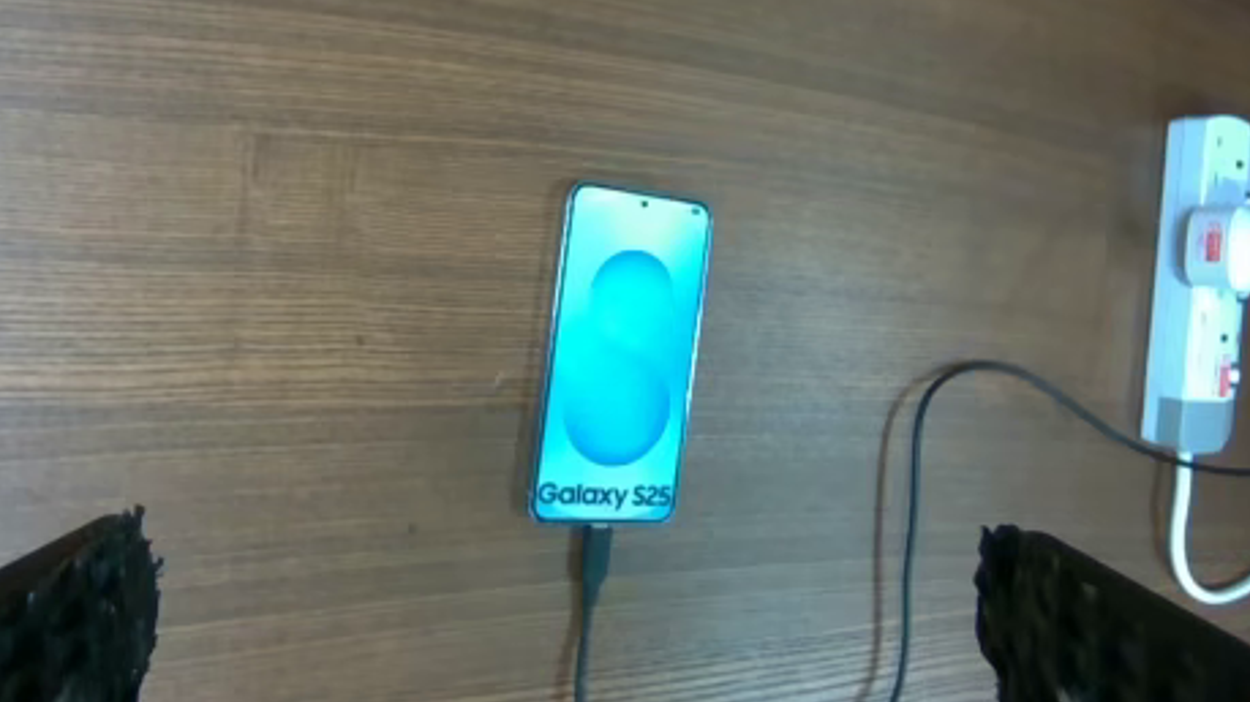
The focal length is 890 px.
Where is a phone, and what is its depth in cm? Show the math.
Location: (633, 246)
Edge pixels: (601, 520), (642, 193)
Span in the image = √((642 − 601)² + (520 − 193)²) = 330 px
True span ≈ 14.4 cm
Depth = focal length × true span ÷ span in the image = 890 × 14.4 ÷ 330 = 38.8 cm
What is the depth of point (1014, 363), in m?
0.499
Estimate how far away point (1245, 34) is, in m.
0.582
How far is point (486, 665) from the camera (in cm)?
37.4
